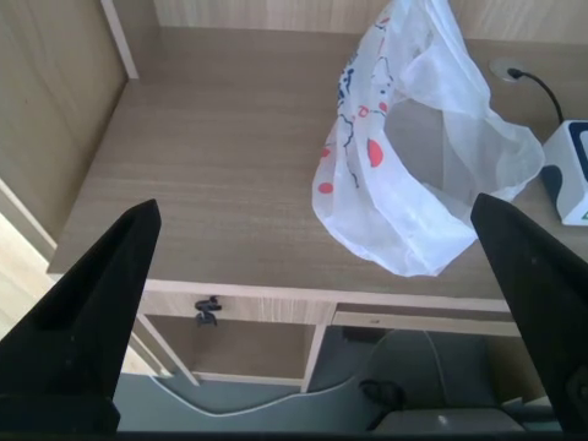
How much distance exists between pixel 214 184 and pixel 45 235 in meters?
0.20

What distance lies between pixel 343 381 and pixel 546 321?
103.1 centimetres

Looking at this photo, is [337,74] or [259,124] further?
[337,74]

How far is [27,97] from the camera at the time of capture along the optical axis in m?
0.40

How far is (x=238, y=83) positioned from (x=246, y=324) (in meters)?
0.61

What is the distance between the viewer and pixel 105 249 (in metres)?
0.10

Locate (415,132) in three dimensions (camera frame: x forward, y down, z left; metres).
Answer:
(0.554, -0.117, -0.161)

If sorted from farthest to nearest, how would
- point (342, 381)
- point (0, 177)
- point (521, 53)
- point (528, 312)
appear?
point (342, 381) → point (521, 53) → point (0, 177) → point (528, 312)

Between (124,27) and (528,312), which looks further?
(124,27)

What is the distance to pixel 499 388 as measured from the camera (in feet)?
3.33

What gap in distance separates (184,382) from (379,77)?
36.26 inches

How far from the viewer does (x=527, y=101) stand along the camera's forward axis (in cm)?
61.2

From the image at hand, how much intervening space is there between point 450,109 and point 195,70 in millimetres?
373

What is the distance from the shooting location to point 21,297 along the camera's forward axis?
59.3 centimetres

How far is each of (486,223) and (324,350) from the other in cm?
103.2

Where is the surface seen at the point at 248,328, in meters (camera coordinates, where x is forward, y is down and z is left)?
(1.006, 0.272, 0.117)

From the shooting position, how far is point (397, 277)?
1.415 ft

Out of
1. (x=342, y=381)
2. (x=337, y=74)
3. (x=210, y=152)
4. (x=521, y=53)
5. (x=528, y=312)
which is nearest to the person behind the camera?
(x=528, y=312)

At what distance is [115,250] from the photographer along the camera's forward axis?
0.10 meters

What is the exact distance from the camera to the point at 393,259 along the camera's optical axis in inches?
15.95

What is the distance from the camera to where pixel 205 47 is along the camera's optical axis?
2.145 ft

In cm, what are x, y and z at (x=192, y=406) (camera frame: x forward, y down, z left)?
(100.8, 47.1, 25.8)

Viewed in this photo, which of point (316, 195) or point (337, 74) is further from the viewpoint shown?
point (337, 74)
